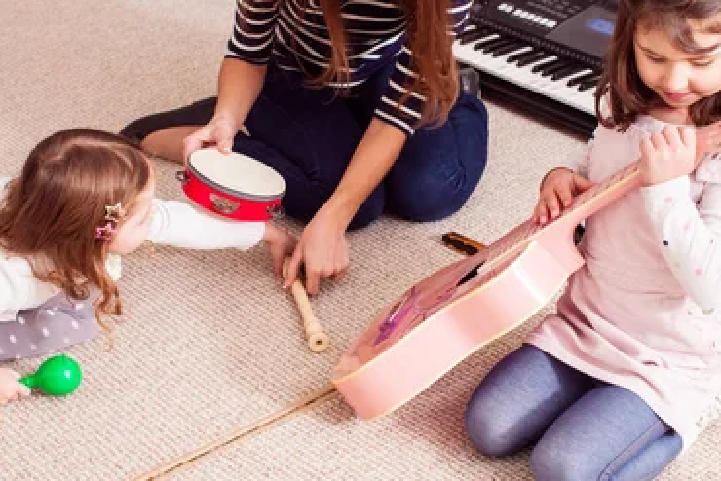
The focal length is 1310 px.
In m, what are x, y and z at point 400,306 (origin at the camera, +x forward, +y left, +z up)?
(1.89, -0.06, -0.10)

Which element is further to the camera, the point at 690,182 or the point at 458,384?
the point at 458,384

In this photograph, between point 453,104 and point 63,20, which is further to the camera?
point 63,20

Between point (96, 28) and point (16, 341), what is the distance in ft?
4.15

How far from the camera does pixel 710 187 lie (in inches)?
62.8

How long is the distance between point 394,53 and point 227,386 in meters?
0.71

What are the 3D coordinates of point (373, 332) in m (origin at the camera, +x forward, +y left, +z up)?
(1.87, -0.02, -0.13)

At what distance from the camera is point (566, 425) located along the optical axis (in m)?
1.68

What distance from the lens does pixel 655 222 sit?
155cm

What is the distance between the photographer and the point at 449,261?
2178 mm

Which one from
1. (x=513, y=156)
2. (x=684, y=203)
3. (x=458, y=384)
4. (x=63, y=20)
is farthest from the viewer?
(x=63, y=20)

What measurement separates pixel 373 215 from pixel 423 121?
208mm

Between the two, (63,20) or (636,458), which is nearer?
(636,458)

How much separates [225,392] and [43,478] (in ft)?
0.94

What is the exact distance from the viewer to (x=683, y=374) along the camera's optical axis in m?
1.72

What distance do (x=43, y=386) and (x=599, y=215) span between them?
81cm

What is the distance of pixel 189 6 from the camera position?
122 inches

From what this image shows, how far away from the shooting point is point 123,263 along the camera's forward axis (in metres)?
2.16

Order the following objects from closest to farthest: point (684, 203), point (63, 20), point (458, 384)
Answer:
point (684, 203) → point (458, 384) → point (63, 20)

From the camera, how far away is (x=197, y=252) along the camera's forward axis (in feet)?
7.20

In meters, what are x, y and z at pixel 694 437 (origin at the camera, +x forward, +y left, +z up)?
(1.75, -0.44, -0.26)

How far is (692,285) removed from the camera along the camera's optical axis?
1575 millimetres

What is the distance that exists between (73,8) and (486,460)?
5.82 ft
